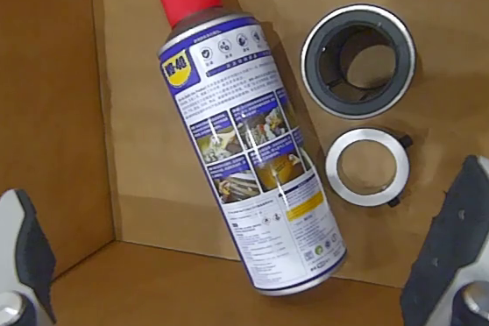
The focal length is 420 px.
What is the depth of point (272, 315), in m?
0.260
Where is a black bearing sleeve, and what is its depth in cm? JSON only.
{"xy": [355, 61], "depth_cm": 25.5}
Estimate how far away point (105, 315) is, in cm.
26.0
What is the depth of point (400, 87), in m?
0.187
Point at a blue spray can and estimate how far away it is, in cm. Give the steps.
Location: (248, 135)
Edge pixels: (194, 148), (289, 111)
Size in pixels = sqrt((289 - 194)^2 + (148 - 111)^2) = 102 px
Real size: about 5.8 cm
Depth = focal length * real size / size in pixels = 420 * 5.8 / 102 = 23.9 cm
